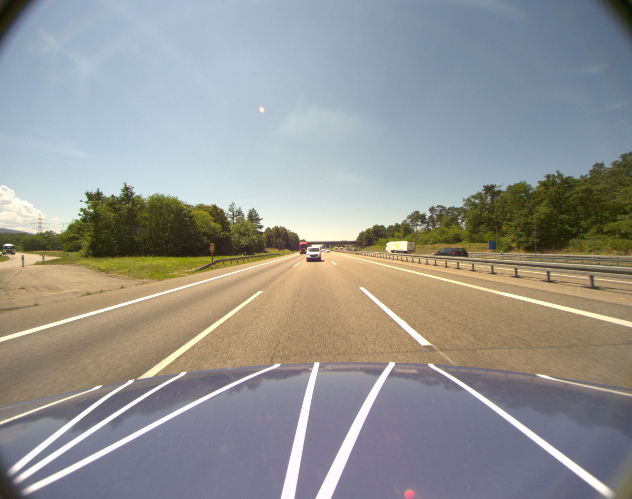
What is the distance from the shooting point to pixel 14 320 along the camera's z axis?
5929 millimetres

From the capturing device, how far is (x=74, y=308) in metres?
7.04

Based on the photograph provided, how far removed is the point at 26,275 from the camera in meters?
14.3

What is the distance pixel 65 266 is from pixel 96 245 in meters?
13.5

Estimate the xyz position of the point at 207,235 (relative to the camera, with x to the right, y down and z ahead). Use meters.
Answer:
(-22.02, -3.26, 44.68)

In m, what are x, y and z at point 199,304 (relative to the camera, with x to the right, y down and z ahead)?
(-3.74, 1.67, 7.02)

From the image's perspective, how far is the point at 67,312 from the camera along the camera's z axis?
655cm

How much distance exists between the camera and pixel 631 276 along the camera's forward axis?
19.3 ft

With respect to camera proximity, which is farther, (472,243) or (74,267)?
(472,243)

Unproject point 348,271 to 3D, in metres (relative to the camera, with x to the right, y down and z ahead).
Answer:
(2.06, 1.31, 14.74)

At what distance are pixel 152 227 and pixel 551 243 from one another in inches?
2661

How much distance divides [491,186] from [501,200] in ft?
61.4

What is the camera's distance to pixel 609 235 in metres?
38.4

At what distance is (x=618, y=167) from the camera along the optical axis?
134 ft

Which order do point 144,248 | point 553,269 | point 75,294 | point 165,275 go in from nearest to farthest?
point 553,269 < point 75,294 < point 165,275 < point 144,248

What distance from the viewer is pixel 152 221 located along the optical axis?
34.3 meters

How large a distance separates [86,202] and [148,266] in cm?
2526

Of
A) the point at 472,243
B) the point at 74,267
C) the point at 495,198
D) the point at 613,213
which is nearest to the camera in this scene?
the point at 74,267

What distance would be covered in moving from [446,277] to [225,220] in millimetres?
43675

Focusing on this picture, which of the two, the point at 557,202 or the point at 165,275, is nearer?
the point at 165,275

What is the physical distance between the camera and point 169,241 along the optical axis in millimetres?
35424

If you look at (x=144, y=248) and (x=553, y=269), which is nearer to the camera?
(x=553, y=269)

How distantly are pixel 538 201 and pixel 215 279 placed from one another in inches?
2649
